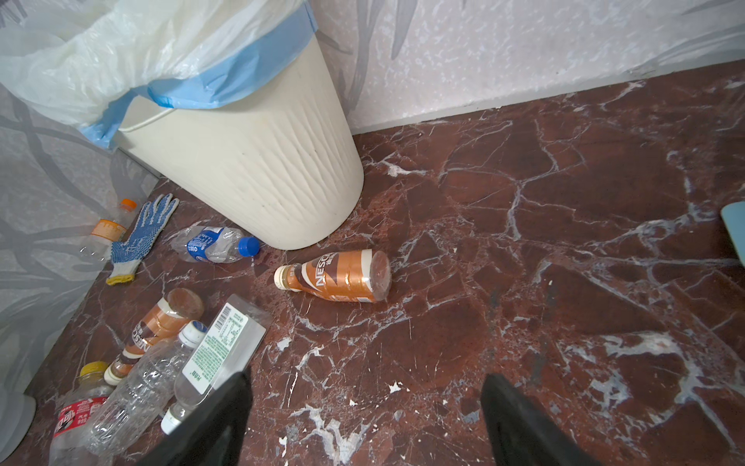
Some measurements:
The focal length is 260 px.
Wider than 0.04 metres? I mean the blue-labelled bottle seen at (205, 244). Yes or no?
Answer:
yes
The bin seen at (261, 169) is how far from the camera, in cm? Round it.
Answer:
28 centimetres
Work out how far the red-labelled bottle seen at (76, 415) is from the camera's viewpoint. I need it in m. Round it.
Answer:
0.34 metres
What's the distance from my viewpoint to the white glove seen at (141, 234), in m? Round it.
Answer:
0.60 metres
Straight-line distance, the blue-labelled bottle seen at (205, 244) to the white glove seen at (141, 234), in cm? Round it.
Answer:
29 centimetres
